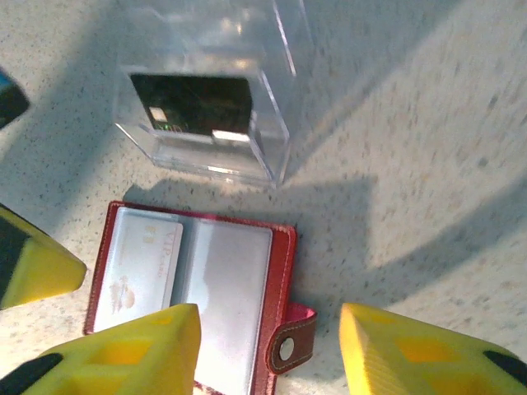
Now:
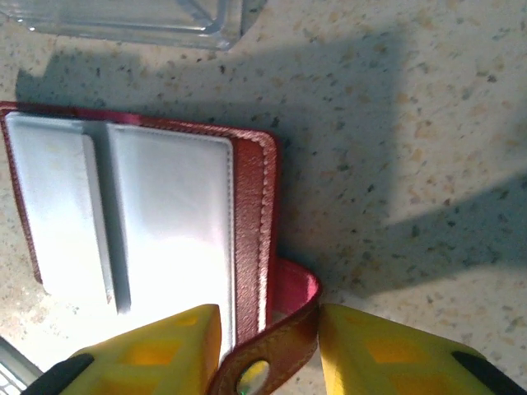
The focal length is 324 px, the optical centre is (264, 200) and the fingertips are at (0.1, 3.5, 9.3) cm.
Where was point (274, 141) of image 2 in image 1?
[295, 233]
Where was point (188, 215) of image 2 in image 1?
[238, 273]
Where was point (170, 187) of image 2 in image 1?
[229, 256]
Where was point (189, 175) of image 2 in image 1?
[243, 250]
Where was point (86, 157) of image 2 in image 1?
[175, 236]
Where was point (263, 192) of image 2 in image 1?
[286, 261]
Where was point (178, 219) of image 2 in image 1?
[231, 274]
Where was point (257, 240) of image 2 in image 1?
[279, 289]
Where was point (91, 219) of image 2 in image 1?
[165, 275]
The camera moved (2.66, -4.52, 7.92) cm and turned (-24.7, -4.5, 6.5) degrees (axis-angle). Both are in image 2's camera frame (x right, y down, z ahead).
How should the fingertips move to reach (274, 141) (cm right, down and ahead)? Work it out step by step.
Match in image 1: (295, 233)
Lens distortion: small
Without the rotation = (295, 233) rotated by (24.7, 4.5, -6.5) degrees = (319, 83)
Disparity in y = 83 - 141 = -58 px
Pixels from centre = 83 - 200 = -117 px
Depth = (focal length × move down - pixels from centre × move ahead) / disparity = (324 × (-4.52) - (-117) × 7.92) / (-58) = (-1464.48 - (-926.64)) / (-58) = -537.84 / (-58) = 9.3 cm
Right of the camera = (x - centre x) × depth / focal length = (274 - 264) × 9.3 / 324 = 0.3 cm
Down from the camera = (y - centre y) × depth / focal length = (141 - 200) × 9.3 / 324 = -1.7 cm
Offset = (right, down, depth) - fingertips = (0.3, -1.7, 9.3) - (0.1, 3.5, 9.3) = (0.2, -5.2, 0.0) cm
Is that point where the fingertips would close? no
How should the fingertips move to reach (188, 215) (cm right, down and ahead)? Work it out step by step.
Match in image 1: (238, 273)
Lens distortion: small
Without the rotation = (238, 273) rotated by (24.7, 4.5, -6.5) degrees = (264, 132)
Disparity in y = 132 - 215 = -83 px
Pixels from centre = 132 - 200 = -68 px
Depth = (focal length × move down - pixels from centre × move ahead) / disparity = (324 × (-4.52) - (-68) × 7.92) / (-83) = (-1464.48 - (-538.56)) / (-83) = -925.92 / (-83) = 11.2 cm
Right of the camera = (x - centre x) × depth / focal length = (188 - 264) × 11.2 / 324 = -2.6 cm
Down from the camera = (y - centre y) × depth / focal length = (215 - 200) × 11.2 / 324 = 0.5 cm
Offset = (right, down, depth) - fingertips = (-2.6, 0.5, 11.2) - (0.1, 3.5, 9.3) = (-2.7, -3.0, 1.9) cm
Is that point where the fingertips would close? no
